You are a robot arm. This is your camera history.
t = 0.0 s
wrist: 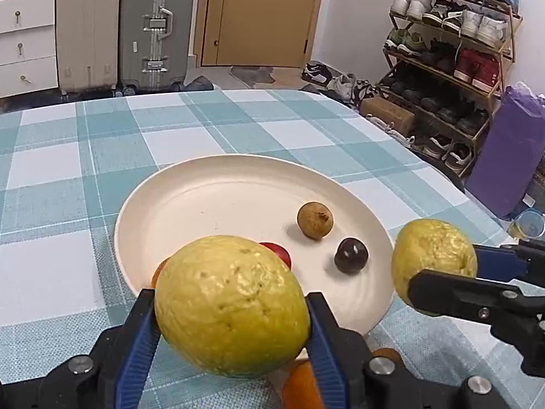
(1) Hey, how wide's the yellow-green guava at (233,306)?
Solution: About 0.046 m.
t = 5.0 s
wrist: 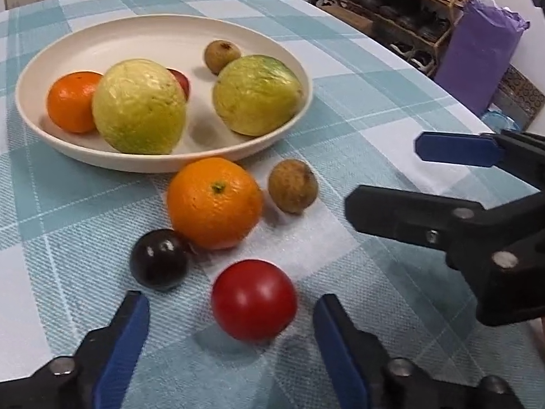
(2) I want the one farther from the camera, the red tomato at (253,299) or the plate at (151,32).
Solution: The plate.
